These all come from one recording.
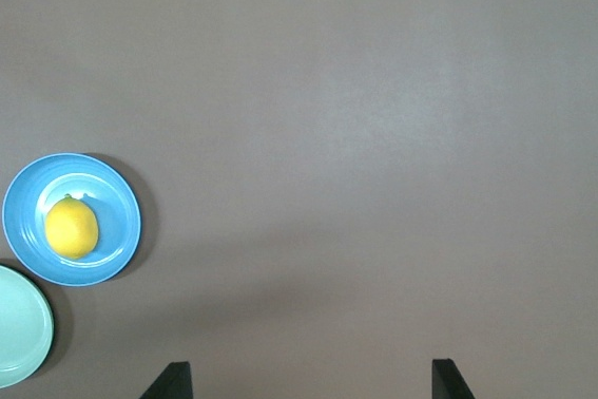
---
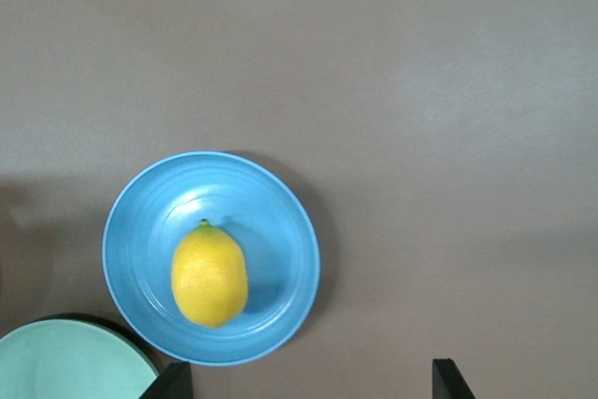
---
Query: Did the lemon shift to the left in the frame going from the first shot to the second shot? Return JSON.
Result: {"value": "no"}
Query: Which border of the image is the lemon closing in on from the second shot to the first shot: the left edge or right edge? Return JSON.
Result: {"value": "left edge"}
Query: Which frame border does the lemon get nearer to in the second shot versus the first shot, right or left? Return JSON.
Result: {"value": "right"}
